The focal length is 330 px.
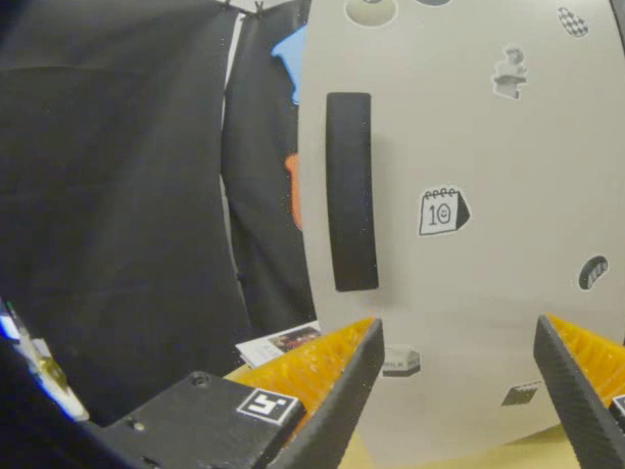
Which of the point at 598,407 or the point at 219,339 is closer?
the point at 598,407

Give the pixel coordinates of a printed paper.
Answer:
(280, 342)

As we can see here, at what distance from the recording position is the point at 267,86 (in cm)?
100.6

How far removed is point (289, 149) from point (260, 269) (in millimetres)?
454

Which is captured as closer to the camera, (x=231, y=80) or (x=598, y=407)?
(x=598, y=407)

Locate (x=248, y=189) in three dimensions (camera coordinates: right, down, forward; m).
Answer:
(-0.221, -0.159, 1.084)

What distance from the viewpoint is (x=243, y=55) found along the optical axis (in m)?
1.03

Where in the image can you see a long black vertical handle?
(351, 191)

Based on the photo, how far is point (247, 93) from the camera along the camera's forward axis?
1042 mm

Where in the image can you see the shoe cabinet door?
[492, 158]

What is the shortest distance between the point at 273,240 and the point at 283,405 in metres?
0.99

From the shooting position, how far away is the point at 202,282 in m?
1.07

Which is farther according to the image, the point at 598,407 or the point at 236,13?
the point at 236,13

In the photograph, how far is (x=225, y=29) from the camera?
3.244 feet

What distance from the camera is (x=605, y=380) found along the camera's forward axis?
0.07 metres

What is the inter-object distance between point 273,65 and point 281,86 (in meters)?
0.11

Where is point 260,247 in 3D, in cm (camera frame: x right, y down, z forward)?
(-17.8, 5.3, 110.1)

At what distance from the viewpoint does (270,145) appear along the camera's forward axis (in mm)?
1023

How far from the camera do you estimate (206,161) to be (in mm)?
1072
